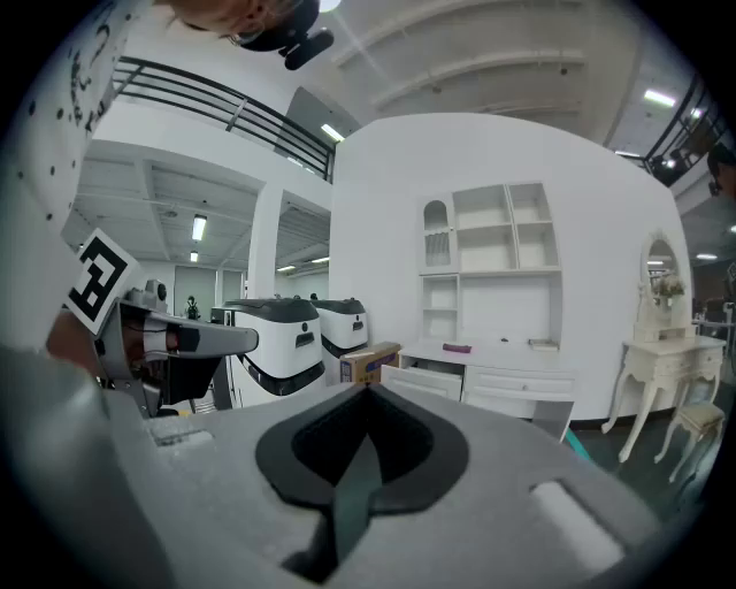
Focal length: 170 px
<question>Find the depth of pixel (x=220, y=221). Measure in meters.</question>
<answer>About 2.474m.</answer>
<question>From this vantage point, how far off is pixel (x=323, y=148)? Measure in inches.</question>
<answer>About 90.6in.</answer>
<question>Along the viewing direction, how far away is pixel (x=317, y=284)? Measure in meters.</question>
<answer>About 5.075m.</answer>
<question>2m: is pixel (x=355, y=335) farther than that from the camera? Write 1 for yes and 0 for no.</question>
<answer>0</answer>
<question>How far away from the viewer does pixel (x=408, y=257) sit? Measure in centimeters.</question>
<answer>About 157.5cm.</answer>
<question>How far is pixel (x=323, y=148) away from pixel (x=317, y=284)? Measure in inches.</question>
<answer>About 139.9in.</answer>
